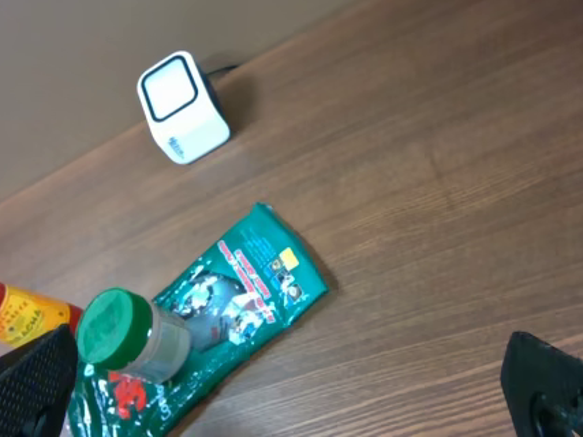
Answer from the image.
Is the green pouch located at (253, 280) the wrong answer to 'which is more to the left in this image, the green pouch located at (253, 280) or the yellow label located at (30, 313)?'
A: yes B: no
A

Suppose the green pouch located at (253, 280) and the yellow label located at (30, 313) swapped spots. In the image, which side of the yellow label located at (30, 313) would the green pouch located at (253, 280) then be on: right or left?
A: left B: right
A

